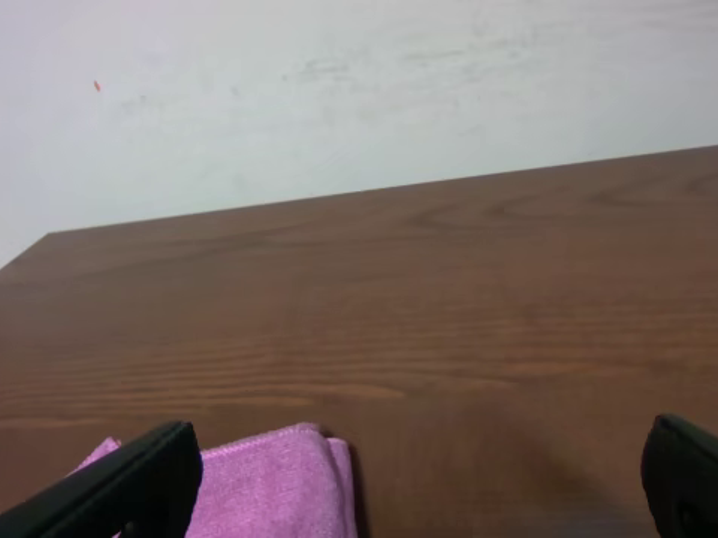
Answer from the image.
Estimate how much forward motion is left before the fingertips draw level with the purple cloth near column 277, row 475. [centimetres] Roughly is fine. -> 10 cm
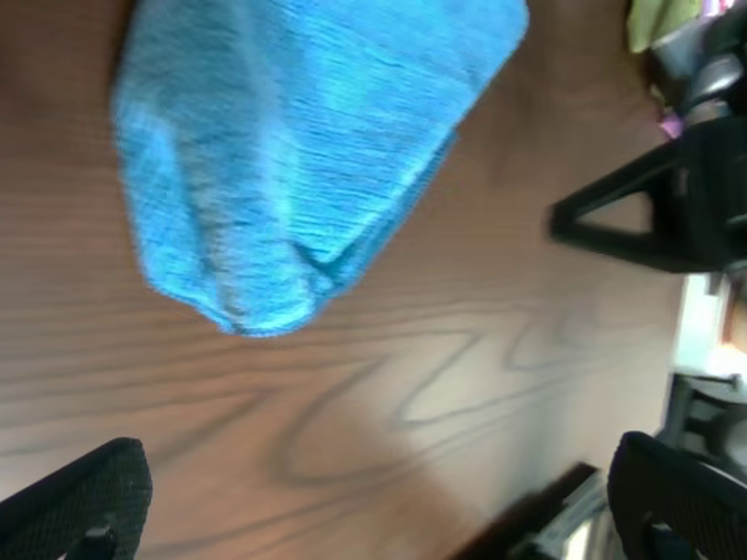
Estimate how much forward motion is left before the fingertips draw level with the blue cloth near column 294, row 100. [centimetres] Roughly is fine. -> 17 cm
